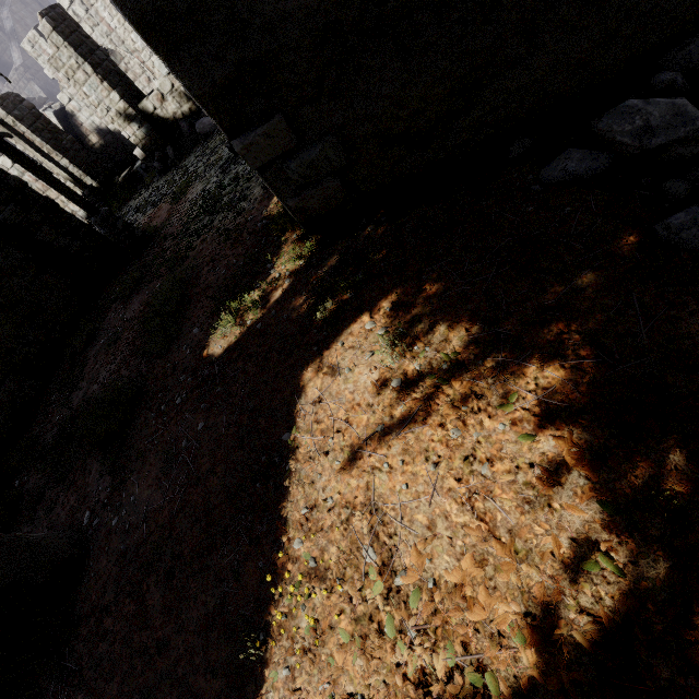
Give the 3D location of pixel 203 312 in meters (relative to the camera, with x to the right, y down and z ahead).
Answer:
(-2.40, -0.60, 5.76)

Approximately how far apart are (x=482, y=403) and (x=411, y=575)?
48.1 inches

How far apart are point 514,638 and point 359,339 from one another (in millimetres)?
2469

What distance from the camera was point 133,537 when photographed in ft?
12.5

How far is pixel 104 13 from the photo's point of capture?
15.1 metres

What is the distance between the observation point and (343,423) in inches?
122

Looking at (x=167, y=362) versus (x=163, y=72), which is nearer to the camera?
(x=167, y=362)

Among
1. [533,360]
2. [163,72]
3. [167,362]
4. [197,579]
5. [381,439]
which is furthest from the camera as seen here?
[163,72]

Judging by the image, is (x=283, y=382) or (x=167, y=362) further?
(x=167, y=362)

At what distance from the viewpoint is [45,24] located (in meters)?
11.6

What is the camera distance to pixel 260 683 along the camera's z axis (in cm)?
237

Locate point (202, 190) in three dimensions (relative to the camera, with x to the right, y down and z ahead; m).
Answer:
(-4.00, -4.32, 9.51)

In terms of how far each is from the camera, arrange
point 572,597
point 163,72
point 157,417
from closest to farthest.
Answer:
point 572,597, point 157,417, point 163,72

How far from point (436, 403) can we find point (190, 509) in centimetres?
275

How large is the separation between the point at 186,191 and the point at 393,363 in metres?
10.5

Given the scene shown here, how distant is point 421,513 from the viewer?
2.37m

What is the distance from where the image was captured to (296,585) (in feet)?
8.37

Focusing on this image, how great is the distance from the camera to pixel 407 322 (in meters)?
3.25

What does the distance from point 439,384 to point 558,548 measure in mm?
1270

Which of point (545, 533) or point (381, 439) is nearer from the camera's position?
point (545, 533)

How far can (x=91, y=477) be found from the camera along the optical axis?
497cm

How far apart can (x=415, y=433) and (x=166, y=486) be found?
3001 mm

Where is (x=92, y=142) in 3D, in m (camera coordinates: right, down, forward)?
(-14.87, -11.96, 20.20)
